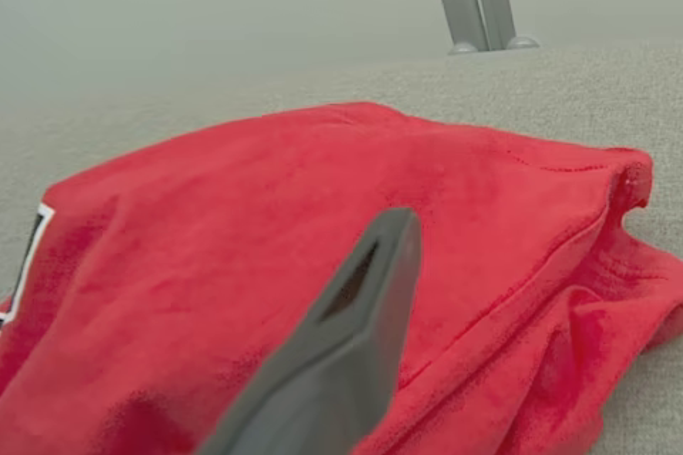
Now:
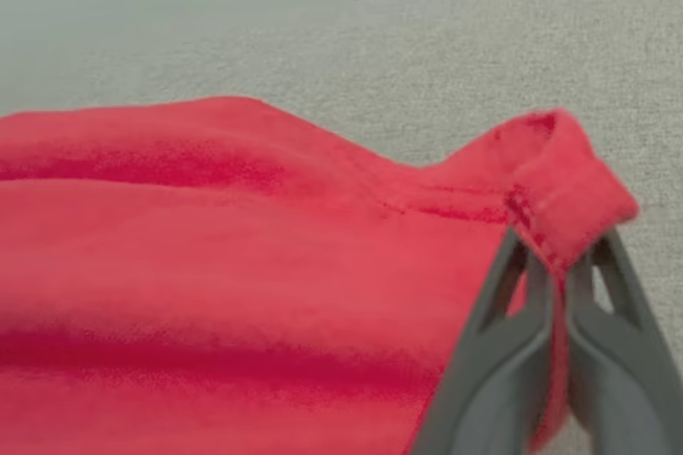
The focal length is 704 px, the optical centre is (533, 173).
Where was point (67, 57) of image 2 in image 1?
[238, 92]
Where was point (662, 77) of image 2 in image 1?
out of view
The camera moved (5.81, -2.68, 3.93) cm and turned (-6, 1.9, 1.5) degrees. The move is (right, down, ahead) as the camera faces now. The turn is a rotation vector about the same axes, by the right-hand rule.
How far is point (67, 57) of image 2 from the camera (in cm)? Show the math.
Match in image 1: (238, 92)
Lens distortion: too large to triangulate
Depth by eye ≈ 38.8 cm
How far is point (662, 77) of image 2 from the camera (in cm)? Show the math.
Match in image 1: out of view, so can't triangulate
Depth by eye ≈ 27.4 cm
